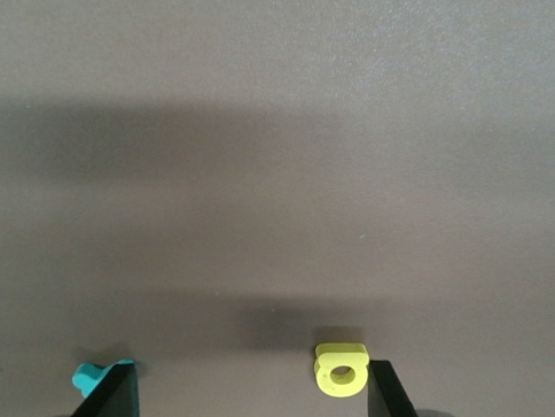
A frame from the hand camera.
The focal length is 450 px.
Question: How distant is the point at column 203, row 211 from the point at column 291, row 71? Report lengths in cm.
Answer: 6.9

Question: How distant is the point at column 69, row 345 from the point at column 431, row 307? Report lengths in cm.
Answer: 17.0

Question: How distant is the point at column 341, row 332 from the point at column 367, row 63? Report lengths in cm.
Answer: 12.1

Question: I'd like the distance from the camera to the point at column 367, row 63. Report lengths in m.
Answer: 0.177

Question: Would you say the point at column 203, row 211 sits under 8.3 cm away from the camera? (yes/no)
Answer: No.

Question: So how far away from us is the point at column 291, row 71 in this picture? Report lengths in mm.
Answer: 177

